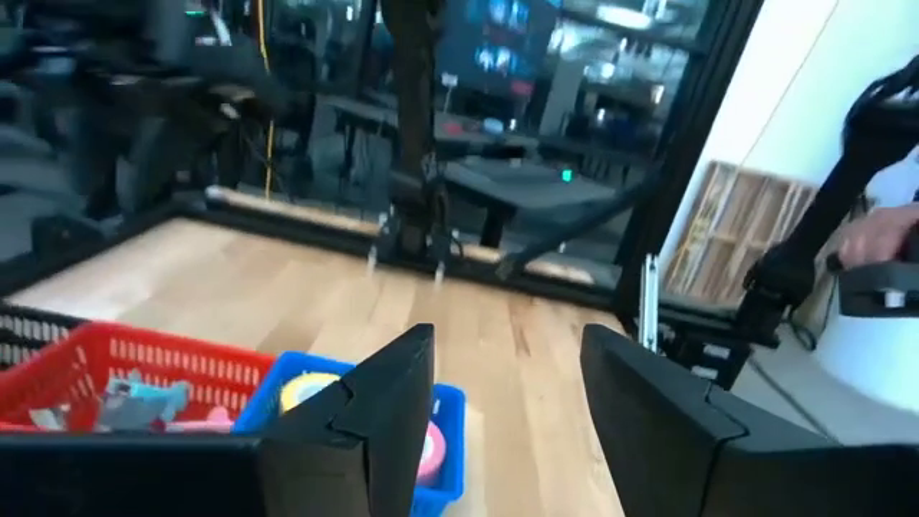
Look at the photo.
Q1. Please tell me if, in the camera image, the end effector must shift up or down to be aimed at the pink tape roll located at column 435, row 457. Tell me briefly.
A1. Down from the camera's view.

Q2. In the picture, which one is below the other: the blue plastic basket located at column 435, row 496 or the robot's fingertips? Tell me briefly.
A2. In the picture, the blue plastic basket located at column 435, row 496 is below the robot's fingertips.

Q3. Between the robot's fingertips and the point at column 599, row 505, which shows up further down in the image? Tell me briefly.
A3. In the image, the point at column 599, row 505 appears further down.

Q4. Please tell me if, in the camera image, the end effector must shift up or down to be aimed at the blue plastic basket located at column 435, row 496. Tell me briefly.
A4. Down from the camera's view.

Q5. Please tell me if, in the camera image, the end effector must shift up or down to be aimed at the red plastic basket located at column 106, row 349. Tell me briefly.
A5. Down from the camera's view.

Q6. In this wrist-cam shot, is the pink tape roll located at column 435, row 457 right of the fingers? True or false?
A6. false

